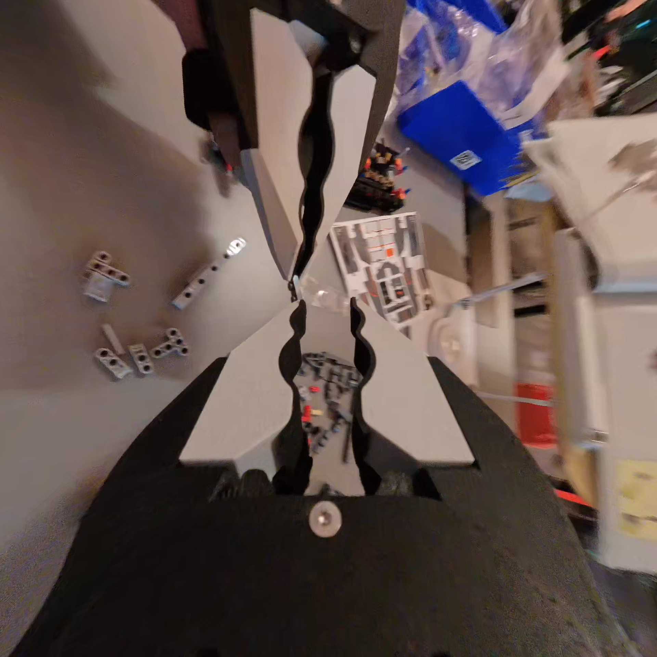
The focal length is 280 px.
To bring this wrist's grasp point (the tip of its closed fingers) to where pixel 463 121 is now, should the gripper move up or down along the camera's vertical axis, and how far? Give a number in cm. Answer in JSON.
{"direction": "up", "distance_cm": 28.2}

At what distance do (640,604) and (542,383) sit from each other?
9.373 ft

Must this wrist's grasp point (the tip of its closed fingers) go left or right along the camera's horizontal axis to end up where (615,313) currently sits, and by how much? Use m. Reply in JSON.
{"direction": "right", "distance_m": 0.270}

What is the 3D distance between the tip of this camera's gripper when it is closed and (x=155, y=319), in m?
0.146

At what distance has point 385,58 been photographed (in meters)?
0.130

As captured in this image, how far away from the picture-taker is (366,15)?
0.370 ft

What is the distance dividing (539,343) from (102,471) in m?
3.331

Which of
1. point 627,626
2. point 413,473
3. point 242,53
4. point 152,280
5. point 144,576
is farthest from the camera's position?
point 627,626

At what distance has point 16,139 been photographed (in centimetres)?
18.0

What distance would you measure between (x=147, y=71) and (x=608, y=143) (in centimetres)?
46.6

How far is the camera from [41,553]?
0.536 ft

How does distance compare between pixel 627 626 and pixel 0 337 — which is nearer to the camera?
pixel 0 337

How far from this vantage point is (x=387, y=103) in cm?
14.0

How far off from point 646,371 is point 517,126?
1.286ft

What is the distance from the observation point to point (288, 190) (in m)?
0.125

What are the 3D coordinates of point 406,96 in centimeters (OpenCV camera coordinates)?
(10.9, -32.5, 38.7)

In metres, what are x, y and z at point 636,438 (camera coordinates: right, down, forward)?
(0.273, 0.097, 0.244)

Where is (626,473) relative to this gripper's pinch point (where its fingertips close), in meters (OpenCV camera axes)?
(0.261, 0.143, 0.090)

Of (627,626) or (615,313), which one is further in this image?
(627,626)

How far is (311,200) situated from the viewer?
5.74 inches

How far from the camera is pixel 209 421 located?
0.071 m

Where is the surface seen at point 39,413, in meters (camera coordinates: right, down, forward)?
(-0.178, 0.052, 0.170)

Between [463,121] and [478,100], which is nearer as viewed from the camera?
[478,100]

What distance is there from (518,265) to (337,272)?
9.390ft

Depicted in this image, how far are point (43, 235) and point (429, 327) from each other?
1.352ft

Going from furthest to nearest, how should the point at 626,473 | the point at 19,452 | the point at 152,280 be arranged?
the point at 626,473
the point at 152,280
the point at 19,452

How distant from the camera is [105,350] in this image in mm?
188
